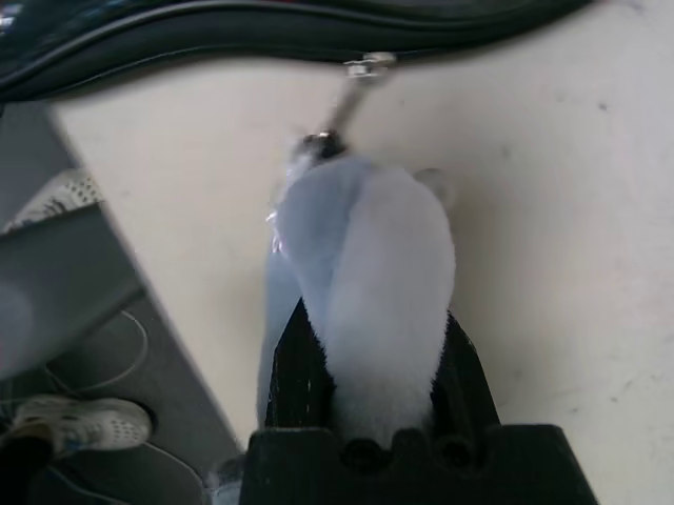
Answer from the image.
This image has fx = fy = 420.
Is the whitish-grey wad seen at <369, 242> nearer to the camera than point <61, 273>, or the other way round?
whitish-grey wad seen at <369, 242>
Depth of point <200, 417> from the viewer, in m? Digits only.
1.049
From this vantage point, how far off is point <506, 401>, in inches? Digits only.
5.6
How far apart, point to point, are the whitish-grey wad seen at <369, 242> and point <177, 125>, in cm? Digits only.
7.2
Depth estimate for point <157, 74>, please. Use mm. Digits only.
119
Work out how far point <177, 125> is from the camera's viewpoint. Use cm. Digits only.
12.0
